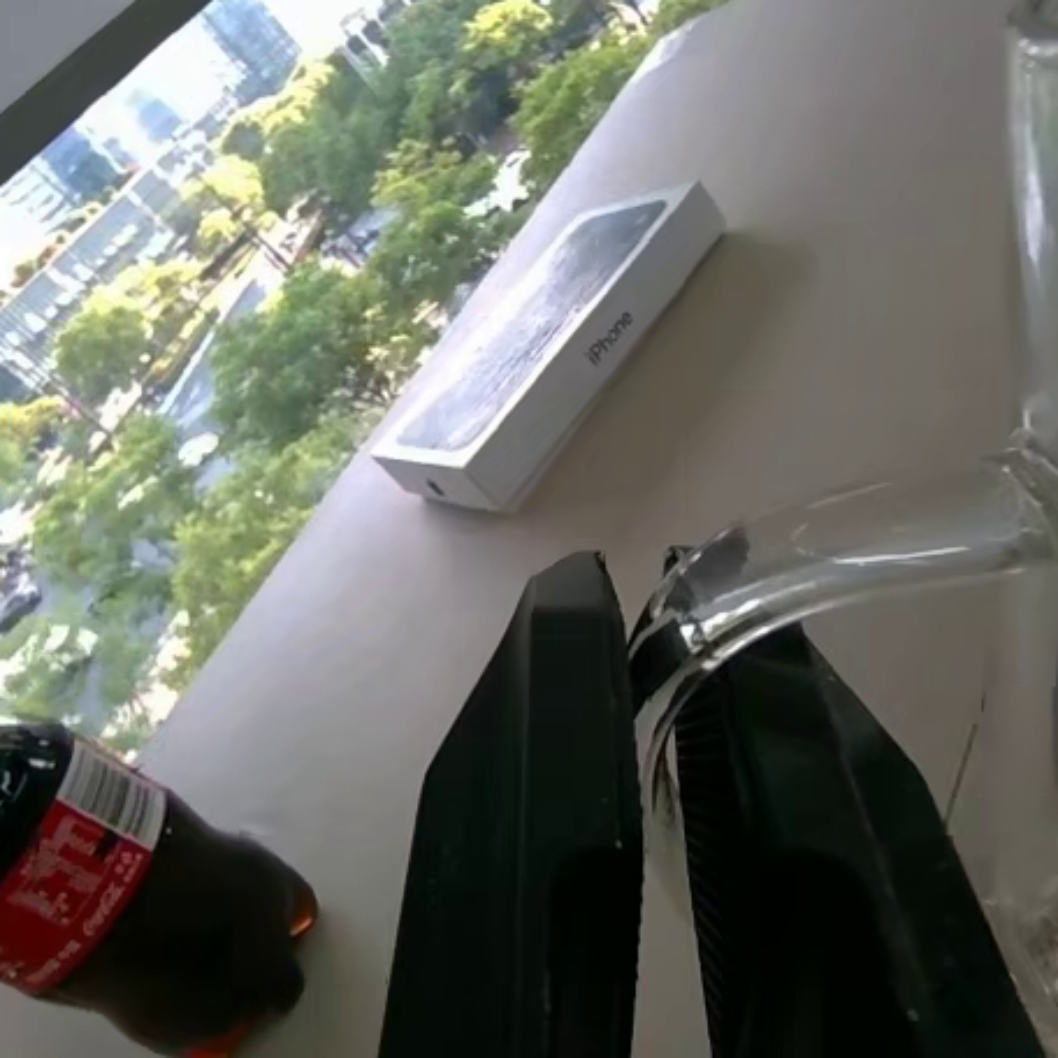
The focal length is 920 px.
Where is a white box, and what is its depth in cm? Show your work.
Position in the image: (513, 390)
Endpoints: (429, 498), (657, 193)
Size in pixels = √((657 - 429)² + (498 - 193)²) = 381 px
True size ≈ 16.4 cm
Depth = focal length · true size / size in pixels = 920 · 16.4 / 381 = 39.6 cm
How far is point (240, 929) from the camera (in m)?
0.257
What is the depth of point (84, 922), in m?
0.224
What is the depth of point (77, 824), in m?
0.225
